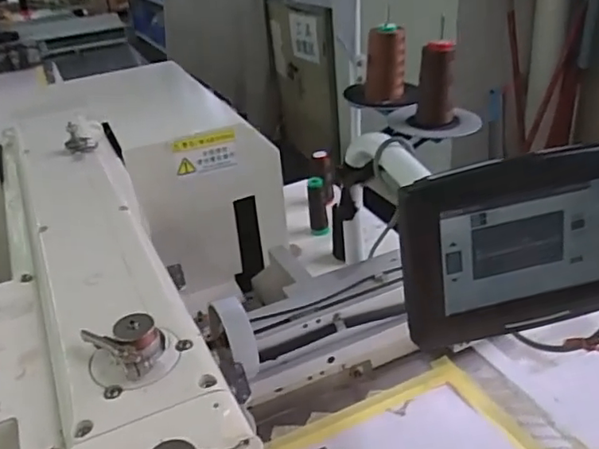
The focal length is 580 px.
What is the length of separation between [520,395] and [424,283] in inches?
10.85

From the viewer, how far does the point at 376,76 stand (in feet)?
2.930

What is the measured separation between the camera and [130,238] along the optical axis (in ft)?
1.508

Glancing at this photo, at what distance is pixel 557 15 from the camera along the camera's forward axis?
188.2 centimetres

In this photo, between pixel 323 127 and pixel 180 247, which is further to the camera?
pixel 323 127

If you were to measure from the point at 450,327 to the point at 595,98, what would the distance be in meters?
1.655

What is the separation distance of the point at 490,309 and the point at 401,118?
0.434 metres

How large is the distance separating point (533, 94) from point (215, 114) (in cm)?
146.4

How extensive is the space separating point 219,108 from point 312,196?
27.0cm

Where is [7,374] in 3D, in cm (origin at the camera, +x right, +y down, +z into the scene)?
(-18.2, 9.4, 35.8)

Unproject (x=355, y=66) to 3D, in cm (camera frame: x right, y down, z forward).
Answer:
(9.2, -26.3, 98.1)

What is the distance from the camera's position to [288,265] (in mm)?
687

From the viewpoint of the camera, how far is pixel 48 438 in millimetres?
309

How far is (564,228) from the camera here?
45.7cm

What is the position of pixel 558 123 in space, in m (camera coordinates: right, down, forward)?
(0.857, -0.334, 1.964)

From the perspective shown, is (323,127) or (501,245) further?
(323,127)

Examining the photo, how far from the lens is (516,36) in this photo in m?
1.902

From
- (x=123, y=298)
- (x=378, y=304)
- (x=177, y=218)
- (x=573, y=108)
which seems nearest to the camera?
(x=123, y=298)

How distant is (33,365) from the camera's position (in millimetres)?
364

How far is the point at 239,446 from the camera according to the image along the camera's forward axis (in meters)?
0.283

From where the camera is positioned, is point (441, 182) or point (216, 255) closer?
point (441, 182)

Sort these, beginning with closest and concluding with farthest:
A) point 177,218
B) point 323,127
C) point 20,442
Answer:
point 20,442 < point 177,218 < point 323,127

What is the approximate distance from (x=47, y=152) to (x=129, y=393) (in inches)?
16.12
